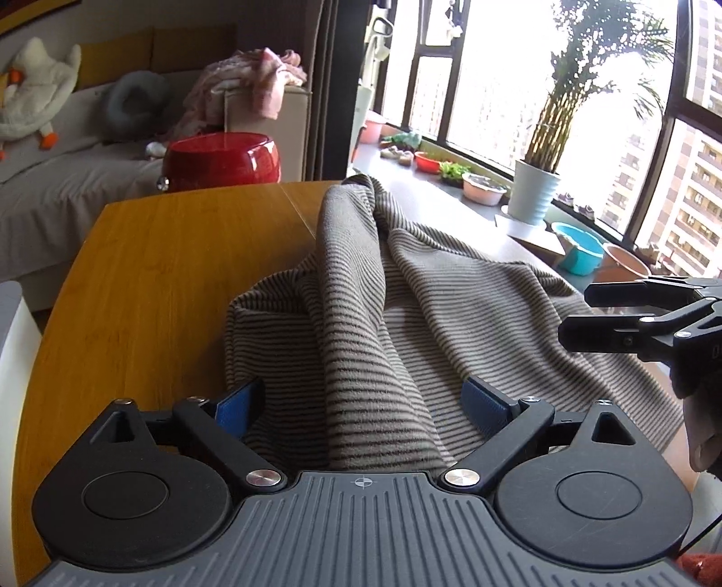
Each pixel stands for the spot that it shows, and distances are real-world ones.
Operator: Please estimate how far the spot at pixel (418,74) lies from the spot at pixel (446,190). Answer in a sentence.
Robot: From the spot at pixel (418,74) to the spot at pixel (446,190) it is 69.8 inches.
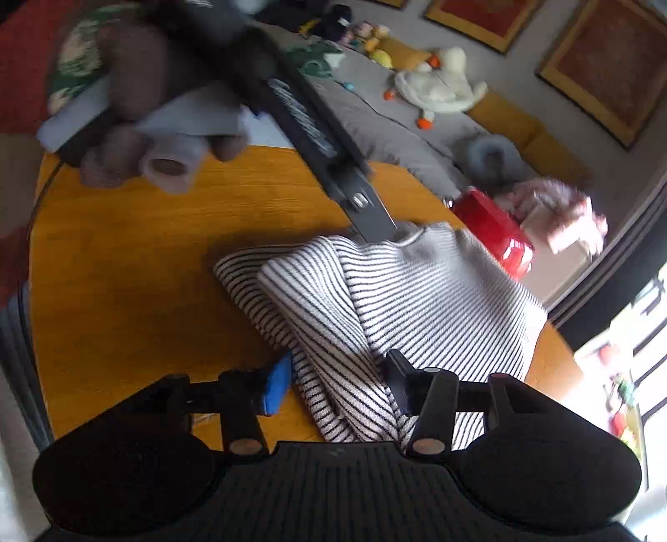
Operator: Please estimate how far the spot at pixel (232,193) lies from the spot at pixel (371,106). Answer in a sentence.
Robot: From the spot at pixel (232,193) to the spot at pixel (371,106) it is 71.3 inches.
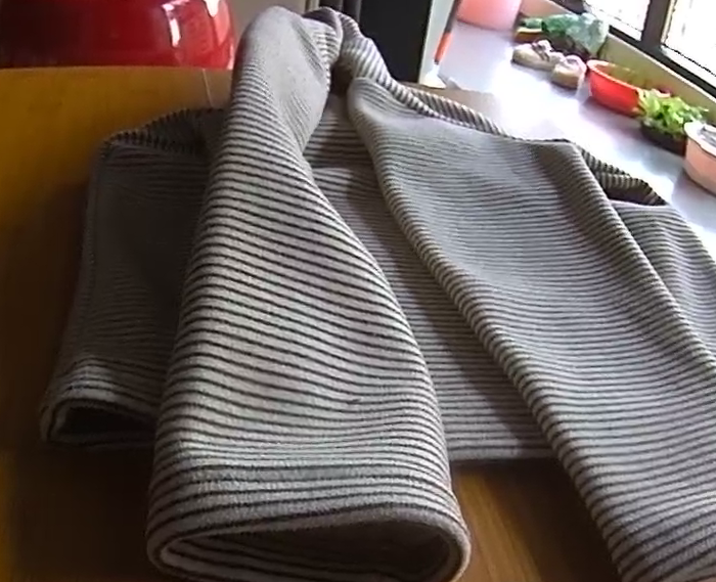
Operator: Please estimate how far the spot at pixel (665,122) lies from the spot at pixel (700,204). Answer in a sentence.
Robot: From the spot at pixel (665,122) to the spot at pixel (700,204) it is 20.0 inches.
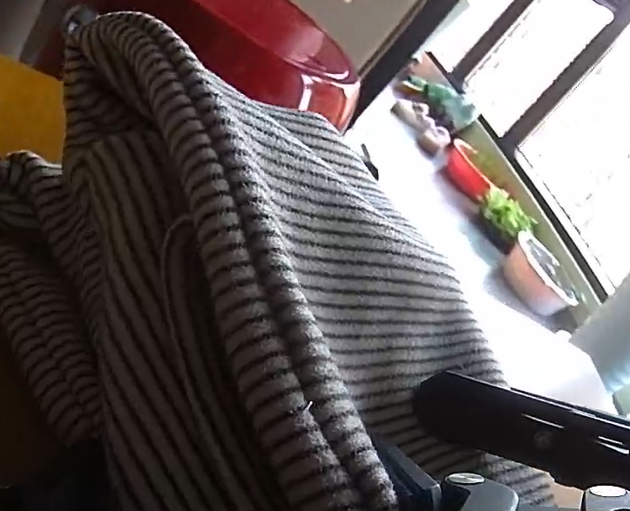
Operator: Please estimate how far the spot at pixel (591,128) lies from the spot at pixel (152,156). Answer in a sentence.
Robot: From the spot at pixel (591,128) to the spot at pixel (152,156) it is 121.1 inches.
